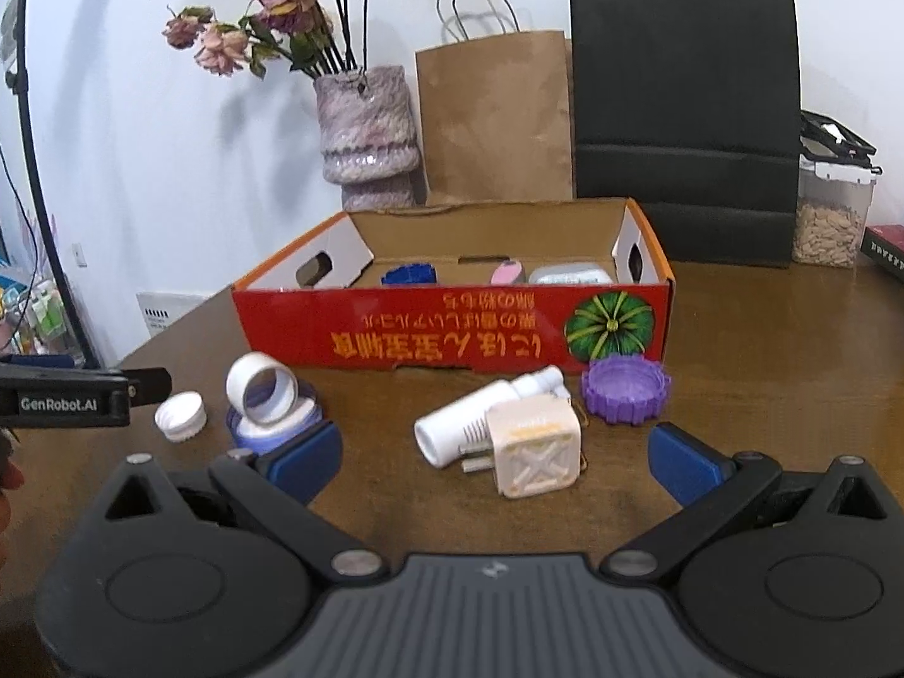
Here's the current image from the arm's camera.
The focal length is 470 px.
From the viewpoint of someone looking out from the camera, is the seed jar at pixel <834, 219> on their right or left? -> right
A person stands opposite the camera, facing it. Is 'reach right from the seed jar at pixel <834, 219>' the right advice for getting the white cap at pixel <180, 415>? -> yes
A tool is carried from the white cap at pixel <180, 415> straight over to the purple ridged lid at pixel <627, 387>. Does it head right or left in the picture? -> right
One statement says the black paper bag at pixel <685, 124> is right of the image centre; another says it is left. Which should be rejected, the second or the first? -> the second
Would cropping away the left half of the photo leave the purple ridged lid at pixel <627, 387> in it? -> yes
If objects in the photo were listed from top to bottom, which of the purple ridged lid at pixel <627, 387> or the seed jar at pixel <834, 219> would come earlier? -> the seed jar
